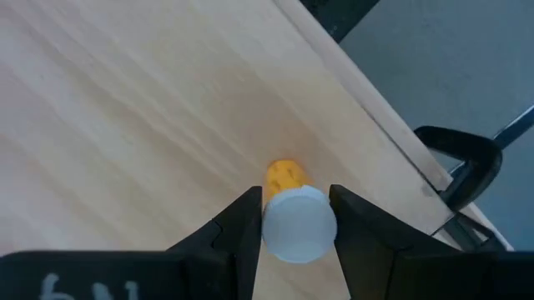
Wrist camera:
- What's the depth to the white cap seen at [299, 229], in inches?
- 3.6 in
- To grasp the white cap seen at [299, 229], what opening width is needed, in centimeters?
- 2.5 cm
